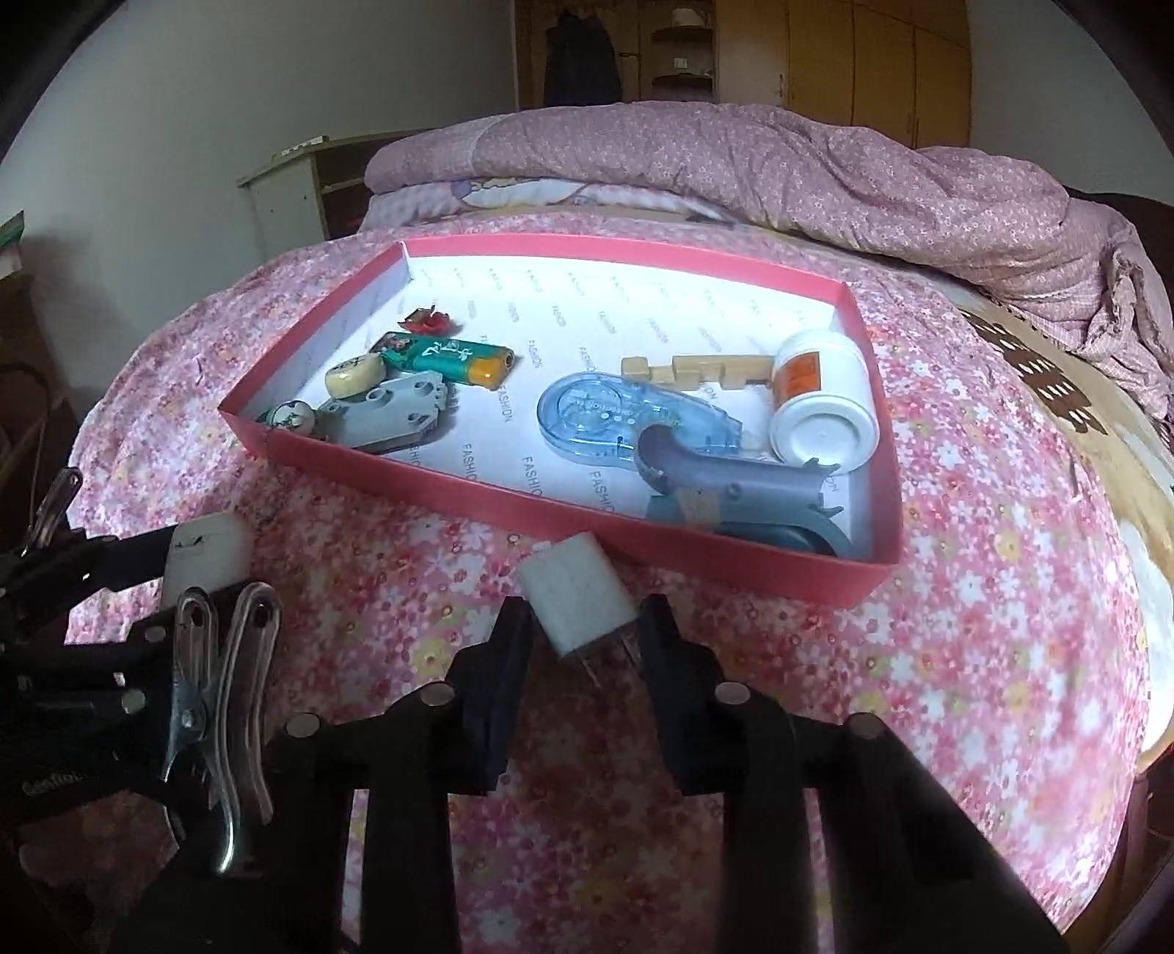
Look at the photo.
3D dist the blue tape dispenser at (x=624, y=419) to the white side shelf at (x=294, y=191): 153.0 cm.
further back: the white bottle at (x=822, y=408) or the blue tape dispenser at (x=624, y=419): The blue tape dispenser.
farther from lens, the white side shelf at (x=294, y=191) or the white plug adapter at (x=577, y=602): The white side shelf.
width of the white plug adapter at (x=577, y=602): 2.4 cm.
